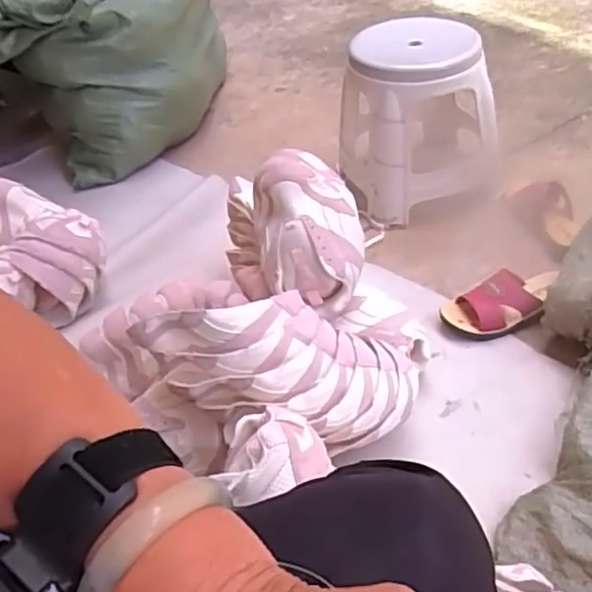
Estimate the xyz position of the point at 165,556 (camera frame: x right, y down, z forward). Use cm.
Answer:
(-4.5, 9.2, 22.4)

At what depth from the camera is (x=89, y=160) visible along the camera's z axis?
140.8 cm

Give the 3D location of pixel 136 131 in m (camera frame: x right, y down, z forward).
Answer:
(-0.348, -0.364, 1.361)

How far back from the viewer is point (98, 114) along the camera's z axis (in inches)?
52.14

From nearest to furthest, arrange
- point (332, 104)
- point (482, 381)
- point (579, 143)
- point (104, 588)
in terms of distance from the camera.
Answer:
point (104, 588) → point (482, 381) → point (579, 143) → point (332, 104)

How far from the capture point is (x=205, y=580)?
0.220m

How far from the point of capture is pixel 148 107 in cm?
133.8

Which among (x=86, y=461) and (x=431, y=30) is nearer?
(x=86, y=461)

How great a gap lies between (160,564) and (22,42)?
3.917ft

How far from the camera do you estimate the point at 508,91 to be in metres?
1.473

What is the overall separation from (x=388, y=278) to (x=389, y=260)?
0.163 ft

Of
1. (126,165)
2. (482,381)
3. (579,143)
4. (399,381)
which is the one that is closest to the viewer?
(399,381)

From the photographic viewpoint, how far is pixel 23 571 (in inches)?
9.39

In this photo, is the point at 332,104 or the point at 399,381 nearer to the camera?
the point at 399,381

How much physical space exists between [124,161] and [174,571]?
129.1 cm

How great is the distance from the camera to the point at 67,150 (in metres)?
1.401

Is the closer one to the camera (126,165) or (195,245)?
(195,245)

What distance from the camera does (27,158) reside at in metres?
1.571

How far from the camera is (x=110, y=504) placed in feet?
0.759

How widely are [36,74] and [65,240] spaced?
0.459m

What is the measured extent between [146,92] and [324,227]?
73.2 cm

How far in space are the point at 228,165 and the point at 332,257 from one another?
952 mm

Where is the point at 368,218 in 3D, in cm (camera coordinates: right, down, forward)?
(14.4, -15.3, 117.9)
